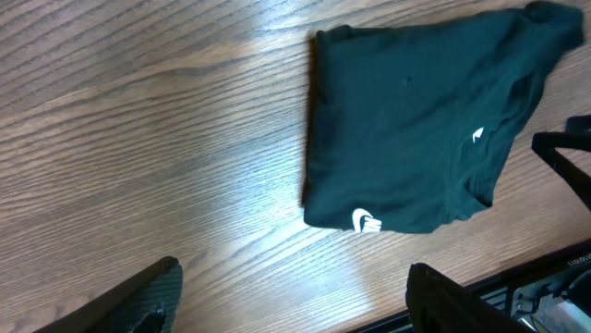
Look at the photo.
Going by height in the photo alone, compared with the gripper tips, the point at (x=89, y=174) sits higher.
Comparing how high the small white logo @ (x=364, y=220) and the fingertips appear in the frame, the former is higher.
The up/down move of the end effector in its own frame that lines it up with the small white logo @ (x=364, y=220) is 9.5 centimeters down.
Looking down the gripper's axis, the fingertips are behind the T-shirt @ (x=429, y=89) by 16.2 centimeters.
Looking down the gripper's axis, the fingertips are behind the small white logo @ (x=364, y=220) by 15.8 centimeters.
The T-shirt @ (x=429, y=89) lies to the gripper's right.
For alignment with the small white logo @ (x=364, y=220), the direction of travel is right.
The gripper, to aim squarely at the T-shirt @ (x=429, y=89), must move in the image up.
